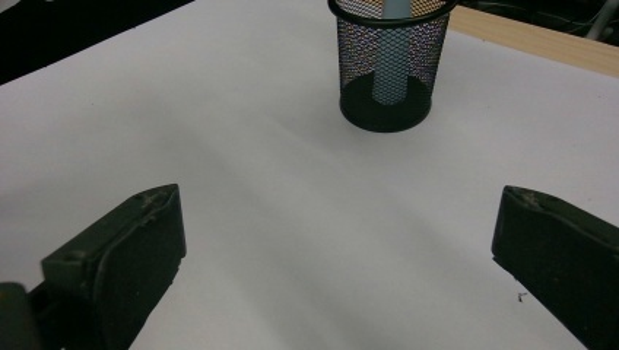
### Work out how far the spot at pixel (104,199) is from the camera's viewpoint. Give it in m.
I'd say 0.26 meters.

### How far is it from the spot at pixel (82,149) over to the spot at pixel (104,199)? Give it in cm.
It's about 8 centimeters.

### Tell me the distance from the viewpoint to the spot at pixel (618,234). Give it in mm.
Looks like 64 millimeters.

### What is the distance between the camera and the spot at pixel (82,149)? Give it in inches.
It's about 12 inches away.

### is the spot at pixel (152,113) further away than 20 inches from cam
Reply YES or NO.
NO

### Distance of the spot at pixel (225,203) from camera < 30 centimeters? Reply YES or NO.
YES

